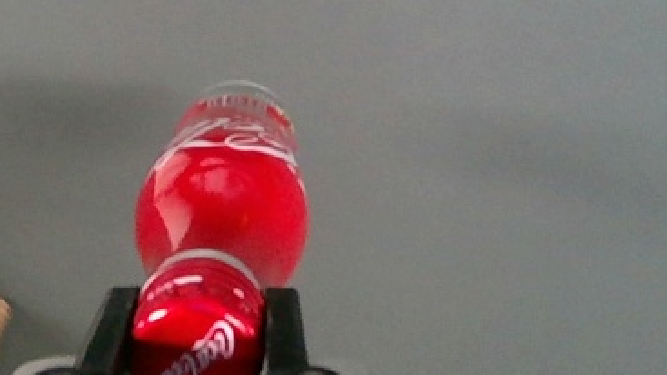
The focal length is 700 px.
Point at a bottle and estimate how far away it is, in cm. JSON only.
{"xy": [222, 217], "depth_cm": 17.7}
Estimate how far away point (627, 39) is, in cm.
56.6
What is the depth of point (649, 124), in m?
0.58
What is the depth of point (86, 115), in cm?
58.4
